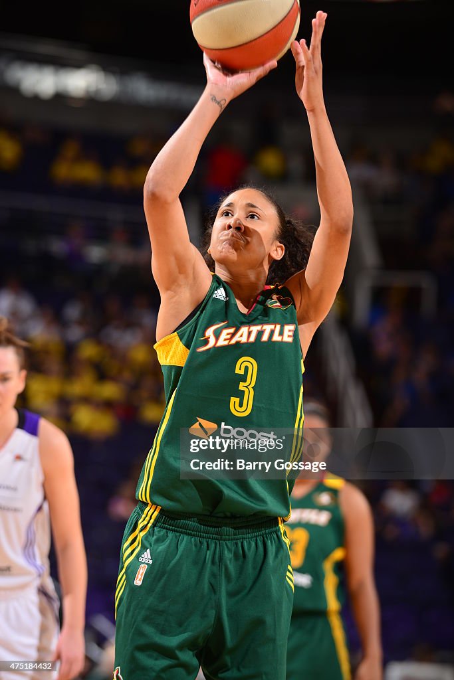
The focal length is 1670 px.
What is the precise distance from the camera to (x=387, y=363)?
21687 mm

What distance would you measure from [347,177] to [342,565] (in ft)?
11.5

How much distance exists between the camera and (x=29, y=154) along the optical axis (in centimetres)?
2655

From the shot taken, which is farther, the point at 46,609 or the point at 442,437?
the point at 442,437

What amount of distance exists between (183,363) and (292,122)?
82.5 ft

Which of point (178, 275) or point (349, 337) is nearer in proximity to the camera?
point (178, 275)

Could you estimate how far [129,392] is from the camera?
790 inches

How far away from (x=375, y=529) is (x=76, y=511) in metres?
10.9

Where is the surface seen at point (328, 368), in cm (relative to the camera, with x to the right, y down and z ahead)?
(141, 39, 2312)

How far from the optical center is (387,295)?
2475cm

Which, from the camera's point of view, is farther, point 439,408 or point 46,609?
point 439,408

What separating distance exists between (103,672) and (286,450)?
266 inches

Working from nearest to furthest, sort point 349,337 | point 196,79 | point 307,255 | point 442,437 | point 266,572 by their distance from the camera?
1. point 266,572
2. point 307,255
3. point 442,437
4. point 349,337
5. point 196,79

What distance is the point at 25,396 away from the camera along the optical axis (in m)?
7.42

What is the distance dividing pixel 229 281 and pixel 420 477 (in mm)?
13462

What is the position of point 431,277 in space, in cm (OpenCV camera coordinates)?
(303, -92, 2472)

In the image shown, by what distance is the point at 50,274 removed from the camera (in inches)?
899

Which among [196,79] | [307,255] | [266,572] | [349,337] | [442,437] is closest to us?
[266,572]

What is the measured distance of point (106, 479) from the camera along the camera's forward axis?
681 inches

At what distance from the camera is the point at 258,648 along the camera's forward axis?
469 cm

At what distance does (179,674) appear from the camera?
4.55 m

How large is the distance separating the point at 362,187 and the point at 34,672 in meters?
22.3

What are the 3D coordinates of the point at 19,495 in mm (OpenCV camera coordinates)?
(-825, 620, 6648)
